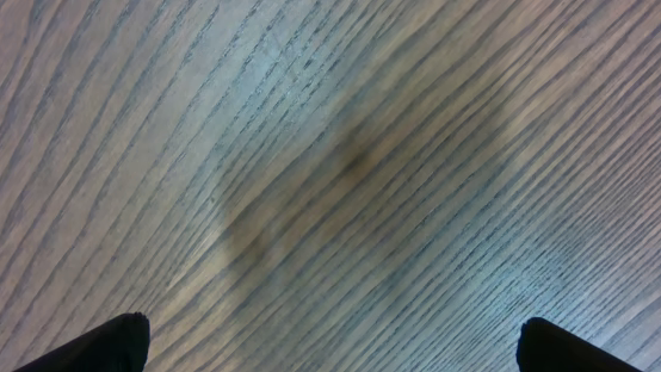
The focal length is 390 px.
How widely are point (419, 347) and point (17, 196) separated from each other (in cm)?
19.6

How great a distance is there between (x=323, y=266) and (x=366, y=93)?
0.078 meters

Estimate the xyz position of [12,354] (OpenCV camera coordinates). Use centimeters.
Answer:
(-15.6, 8.3, 18.9)

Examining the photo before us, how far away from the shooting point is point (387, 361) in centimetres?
18.1

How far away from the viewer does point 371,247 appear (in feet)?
0.564

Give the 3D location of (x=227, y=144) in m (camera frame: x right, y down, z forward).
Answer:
(-0.044, -0.017, 0.166)

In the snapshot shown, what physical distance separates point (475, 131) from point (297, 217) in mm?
84

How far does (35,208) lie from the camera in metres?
0.175

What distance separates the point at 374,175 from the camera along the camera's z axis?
6.54 inches

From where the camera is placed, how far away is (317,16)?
6.13 inches

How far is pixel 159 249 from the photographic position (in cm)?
17.6

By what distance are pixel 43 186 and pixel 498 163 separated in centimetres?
20.0

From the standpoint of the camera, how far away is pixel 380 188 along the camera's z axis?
0.167 m

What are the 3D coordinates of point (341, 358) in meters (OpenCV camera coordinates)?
(0.005, 0.082, 0.182)

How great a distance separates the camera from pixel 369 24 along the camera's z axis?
156 millimetres

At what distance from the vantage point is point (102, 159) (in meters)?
0.169

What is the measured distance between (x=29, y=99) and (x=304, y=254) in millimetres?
135

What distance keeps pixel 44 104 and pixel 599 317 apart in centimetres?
26.4
